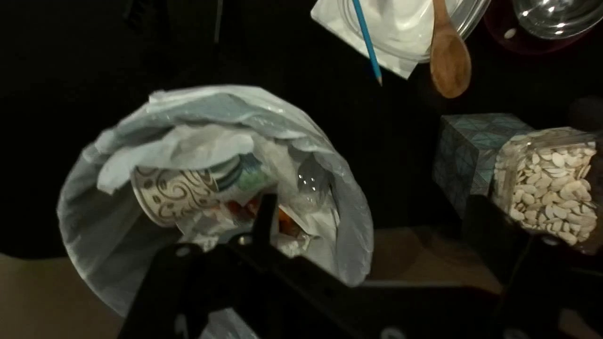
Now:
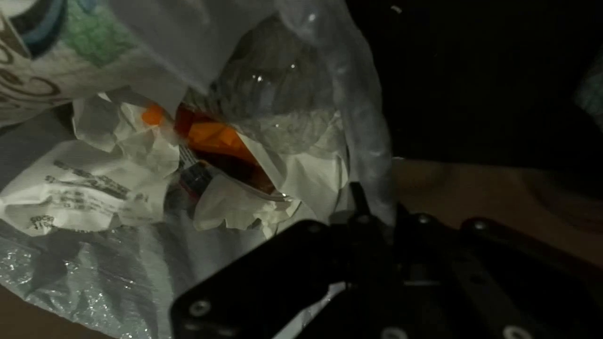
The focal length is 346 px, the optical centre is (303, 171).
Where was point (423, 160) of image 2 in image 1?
hidden
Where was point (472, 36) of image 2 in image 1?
[355, 146]
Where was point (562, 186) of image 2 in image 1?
[445, 235]
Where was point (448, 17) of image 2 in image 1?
[337, 138]
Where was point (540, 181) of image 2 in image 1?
[430, 234]
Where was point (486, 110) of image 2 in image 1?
[379, 191]
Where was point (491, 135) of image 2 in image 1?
[388, 207]
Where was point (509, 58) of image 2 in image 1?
[383, 157]
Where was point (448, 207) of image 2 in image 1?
hidden
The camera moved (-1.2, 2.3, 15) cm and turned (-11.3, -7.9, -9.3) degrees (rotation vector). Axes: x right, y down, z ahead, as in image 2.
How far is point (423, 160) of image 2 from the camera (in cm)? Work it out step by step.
Same point in image 1: hidden, so can't triangulate
Depth by eye ≈ 51.2 cm
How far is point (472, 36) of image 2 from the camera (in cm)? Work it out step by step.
Same point in image 1: (355, 146)
Lens distortion: small
Corrected for the turn = (355, 146) rotated by (11.3, 7.9, 9.3) degrees = (417, 87)
Shift in x = 417 - 472 = -55 px
Pixels from centre = 417 - 303 = 114 px
Depth = (focal length × move right - pixels from centre × move ahead) / shift = (346 × (-1.2) - 114 × 15) / (-55) = (-415.2 - 1710) / (-55) = -2125.2 / (-55) = 38.6 cm
